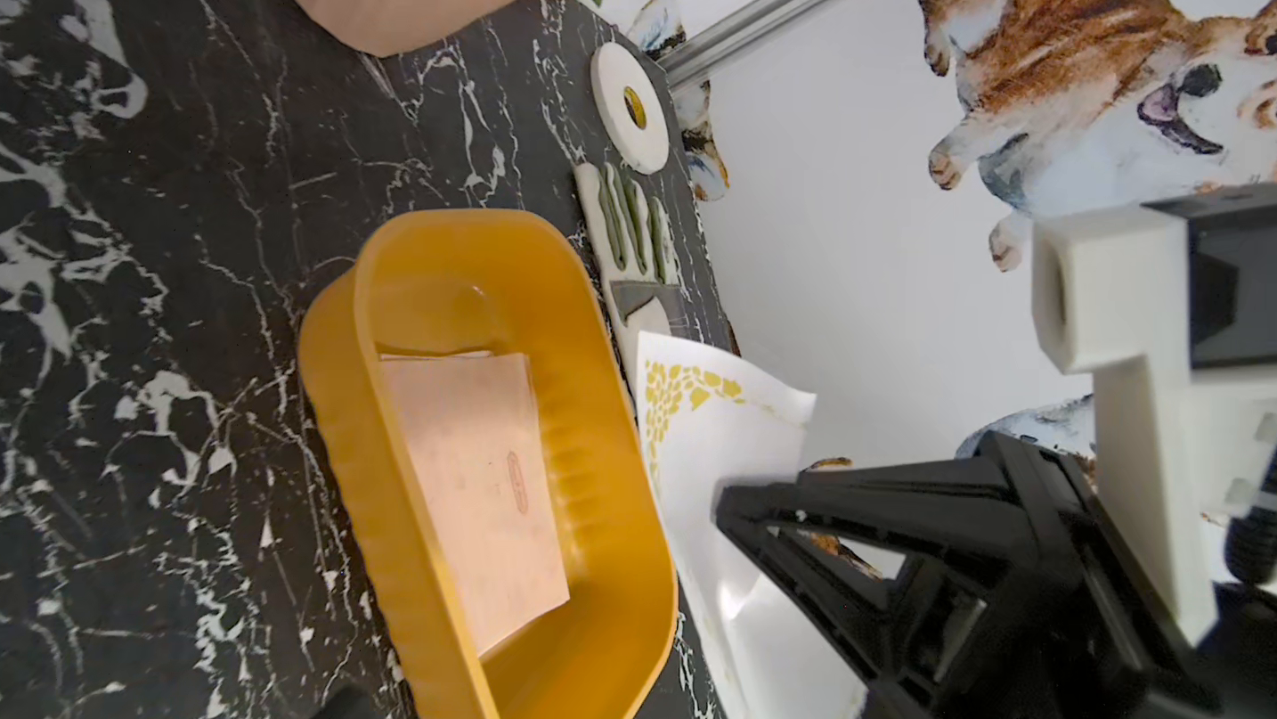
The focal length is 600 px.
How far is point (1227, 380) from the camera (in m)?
0.11
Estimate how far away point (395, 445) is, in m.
0.21
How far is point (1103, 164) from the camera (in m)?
0.55
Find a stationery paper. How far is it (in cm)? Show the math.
Location: (465, 406)
Opposite edges: (452, 357), (532, 619)
Apparent size = sqrt((532 - 452)**2 + (619 - 357)**2) = 274 px
Actual size ~ 13.6 cm
Distance from the camera = focal length * actual size / apparent size = 600 * 13.6 / 274 = 29.8 cm
